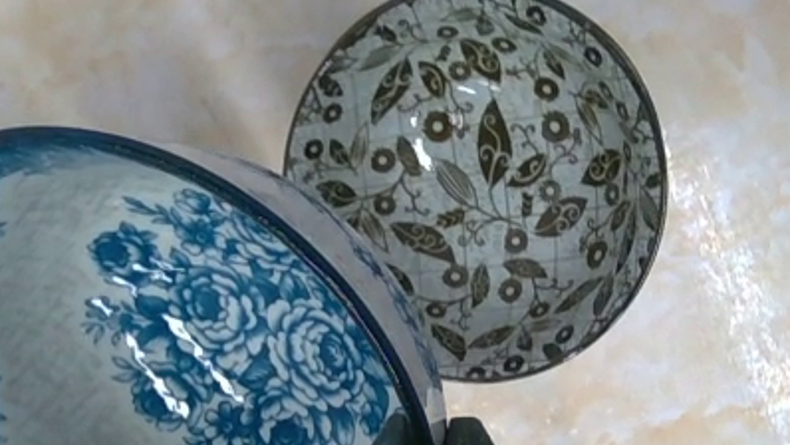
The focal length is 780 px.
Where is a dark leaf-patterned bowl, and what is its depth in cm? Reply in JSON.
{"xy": [473, 128], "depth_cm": 25.8}
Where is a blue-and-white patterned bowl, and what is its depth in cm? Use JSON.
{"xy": [137, 348], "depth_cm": 18.1}
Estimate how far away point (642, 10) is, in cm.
30.2
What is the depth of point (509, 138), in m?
0.26
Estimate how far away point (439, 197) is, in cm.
26.3
